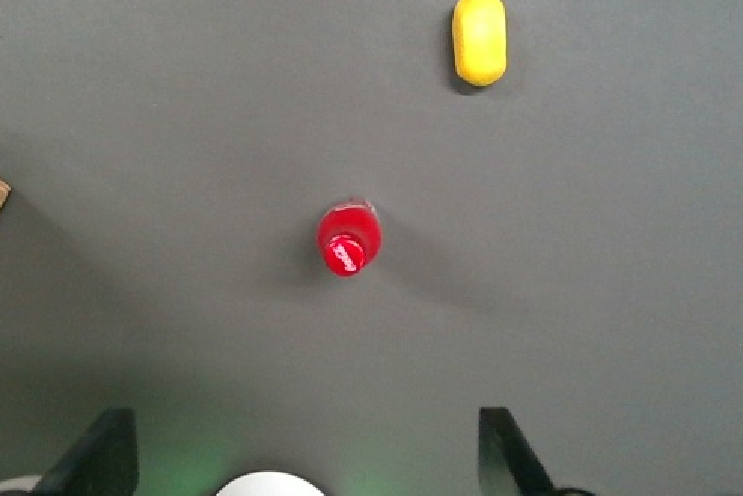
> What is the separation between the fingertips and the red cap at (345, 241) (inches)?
9.3
